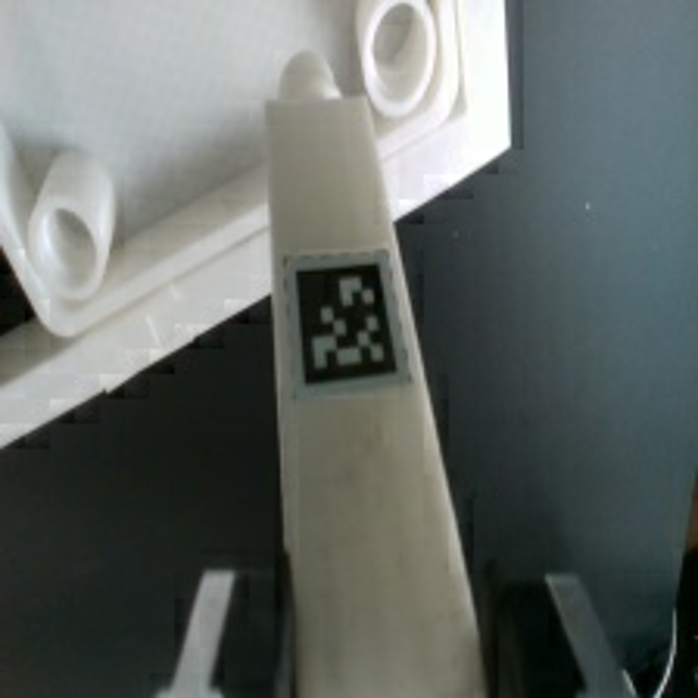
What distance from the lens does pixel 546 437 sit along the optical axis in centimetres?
37.8

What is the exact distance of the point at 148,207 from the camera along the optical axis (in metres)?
0.258

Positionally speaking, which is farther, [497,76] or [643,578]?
[643,578]

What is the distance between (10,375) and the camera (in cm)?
25.7

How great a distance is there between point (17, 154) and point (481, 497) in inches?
12.96

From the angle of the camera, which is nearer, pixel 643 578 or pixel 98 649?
pixel 98 649

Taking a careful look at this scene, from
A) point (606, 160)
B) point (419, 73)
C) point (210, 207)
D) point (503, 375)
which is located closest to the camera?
point (419, 73)

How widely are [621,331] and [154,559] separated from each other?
34.9cm

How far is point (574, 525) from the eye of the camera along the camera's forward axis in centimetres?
42.4

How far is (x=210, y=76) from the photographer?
0.239 m

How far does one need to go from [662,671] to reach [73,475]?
0.591m

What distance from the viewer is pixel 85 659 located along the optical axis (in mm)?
397

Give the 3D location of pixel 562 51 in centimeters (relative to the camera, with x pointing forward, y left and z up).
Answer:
(26.4, -11.1, 8.8)

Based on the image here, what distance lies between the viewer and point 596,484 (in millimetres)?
408

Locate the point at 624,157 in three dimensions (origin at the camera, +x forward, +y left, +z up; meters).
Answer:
(0.294, -0.161, 0.062)

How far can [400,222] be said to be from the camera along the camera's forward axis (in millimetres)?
289

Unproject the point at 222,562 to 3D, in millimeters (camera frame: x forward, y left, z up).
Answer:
(376, 100, -94)

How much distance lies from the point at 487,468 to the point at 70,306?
0.943 feet

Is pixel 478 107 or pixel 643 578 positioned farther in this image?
pixel 643 578

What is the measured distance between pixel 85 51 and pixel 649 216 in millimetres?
324

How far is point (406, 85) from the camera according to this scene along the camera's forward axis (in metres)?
0.232

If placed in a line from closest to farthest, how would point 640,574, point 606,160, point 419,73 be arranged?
point 419,73
point 606,160
point 640,574

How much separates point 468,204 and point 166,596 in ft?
0.917
